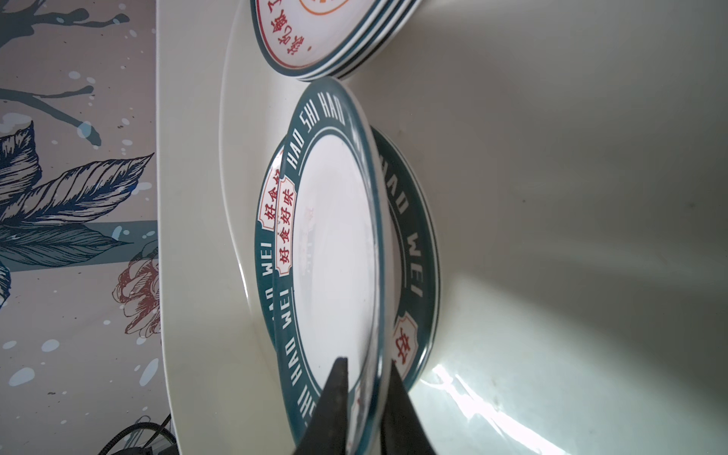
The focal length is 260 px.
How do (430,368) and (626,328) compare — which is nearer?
(626,328)

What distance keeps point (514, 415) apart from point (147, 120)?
738 mm

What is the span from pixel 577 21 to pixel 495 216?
7.0 centimetres

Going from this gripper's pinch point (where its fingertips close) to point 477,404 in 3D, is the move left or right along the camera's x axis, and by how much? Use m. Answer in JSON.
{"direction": "right", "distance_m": 0.056}

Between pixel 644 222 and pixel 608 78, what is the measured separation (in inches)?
1.80

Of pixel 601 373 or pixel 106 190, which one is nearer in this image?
pixel 601 373

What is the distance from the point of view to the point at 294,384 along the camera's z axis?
0.169 metres

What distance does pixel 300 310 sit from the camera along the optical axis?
0.608 feet

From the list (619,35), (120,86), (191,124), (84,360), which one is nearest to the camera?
(619,35)

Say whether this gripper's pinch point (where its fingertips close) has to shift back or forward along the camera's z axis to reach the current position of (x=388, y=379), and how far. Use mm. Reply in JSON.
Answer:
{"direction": "back", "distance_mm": 22}

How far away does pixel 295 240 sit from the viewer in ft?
0.640

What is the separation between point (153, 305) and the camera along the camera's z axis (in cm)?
62.0

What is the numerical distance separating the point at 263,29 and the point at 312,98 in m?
0.099

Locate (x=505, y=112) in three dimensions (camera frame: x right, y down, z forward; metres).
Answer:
(0.060, -0.043, 0.107)

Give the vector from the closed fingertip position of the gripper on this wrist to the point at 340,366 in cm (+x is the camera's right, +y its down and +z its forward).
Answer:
(-0.6, -0.5, -0.7)

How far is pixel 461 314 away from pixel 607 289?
2.21 inches

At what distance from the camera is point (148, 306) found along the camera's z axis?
613mm

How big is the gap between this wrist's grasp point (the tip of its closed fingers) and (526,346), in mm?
71

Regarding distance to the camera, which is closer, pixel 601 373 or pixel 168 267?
pixel 601 373

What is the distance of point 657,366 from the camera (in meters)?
0.082

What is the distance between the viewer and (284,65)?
172mm

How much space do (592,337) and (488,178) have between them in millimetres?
67

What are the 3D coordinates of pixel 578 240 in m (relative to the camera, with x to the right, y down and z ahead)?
(0.079, 0.006, 0.093)

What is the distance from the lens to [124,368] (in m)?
0.607

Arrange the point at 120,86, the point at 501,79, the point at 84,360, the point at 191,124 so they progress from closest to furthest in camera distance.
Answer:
the point at 501,79
the point at 191,124
the point at 120,86
the point at 84,360

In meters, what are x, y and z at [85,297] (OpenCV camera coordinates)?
(-0.579, 0.144, 0.534)

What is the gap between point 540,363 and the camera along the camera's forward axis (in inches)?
4.07
